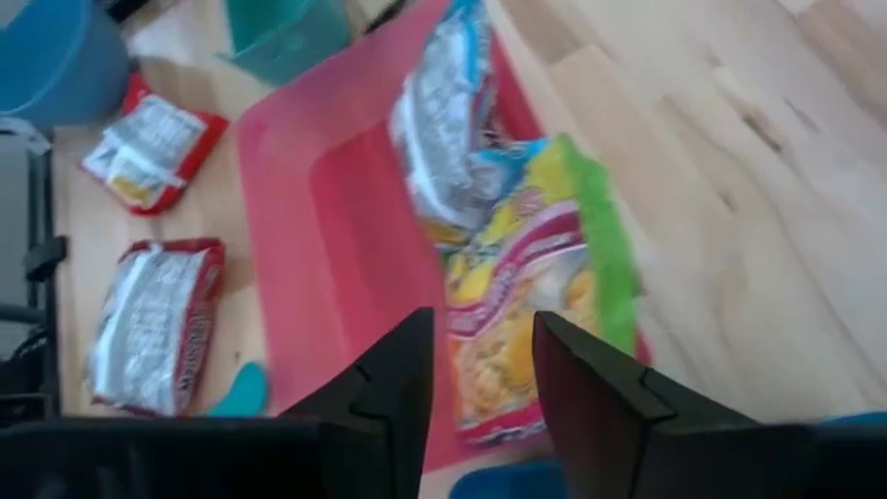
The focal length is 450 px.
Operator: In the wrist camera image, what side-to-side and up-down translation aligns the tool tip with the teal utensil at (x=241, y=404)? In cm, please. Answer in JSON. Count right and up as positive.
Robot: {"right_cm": -15.5, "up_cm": -16.0}
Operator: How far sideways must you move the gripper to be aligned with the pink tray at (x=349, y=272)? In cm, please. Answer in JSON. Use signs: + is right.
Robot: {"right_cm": -7.8}
